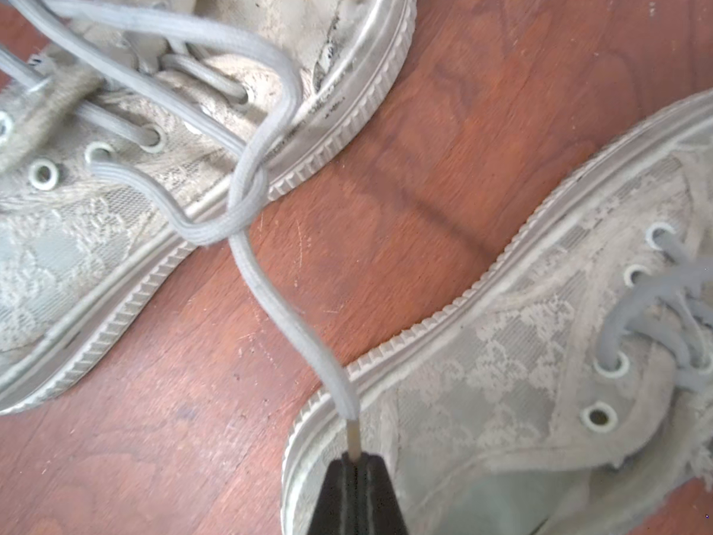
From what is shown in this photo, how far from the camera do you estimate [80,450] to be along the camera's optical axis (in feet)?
0.58

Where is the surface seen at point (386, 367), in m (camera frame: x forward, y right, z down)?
(0.153, 0.011, 0.035)

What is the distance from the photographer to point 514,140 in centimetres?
17.7

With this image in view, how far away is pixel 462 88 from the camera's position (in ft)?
0.58

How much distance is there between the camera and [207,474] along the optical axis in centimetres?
17.7

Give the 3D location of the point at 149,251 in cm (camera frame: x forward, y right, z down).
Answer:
(13.7, -7.1, -0.5)

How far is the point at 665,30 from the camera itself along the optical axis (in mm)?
177

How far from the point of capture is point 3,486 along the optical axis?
17.8cm

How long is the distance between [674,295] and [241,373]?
0.16 metres

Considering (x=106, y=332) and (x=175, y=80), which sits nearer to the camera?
(x=175, y=80)

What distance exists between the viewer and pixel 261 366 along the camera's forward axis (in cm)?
17.7

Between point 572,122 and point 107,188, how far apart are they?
0.19 m

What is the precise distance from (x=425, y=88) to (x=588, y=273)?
10.1cm

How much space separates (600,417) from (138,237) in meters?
0.15

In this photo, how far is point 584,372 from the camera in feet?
0.39

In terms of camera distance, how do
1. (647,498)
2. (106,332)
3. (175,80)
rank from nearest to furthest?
(647,498), (175,80), (106,332)

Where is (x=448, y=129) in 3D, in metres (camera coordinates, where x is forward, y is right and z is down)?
(0.177, 0.041, -0.058)

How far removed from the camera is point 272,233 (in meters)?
0.18

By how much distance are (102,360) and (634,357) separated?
203 mm

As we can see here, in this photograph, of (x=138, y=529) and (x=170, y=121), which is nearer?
(x=170, y=121)

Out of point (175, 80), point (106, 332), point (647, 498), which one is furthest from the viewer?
point (106, 332)

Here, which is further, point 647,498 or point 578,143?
point 578,143

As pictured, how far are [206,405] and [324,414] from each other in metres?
0.06
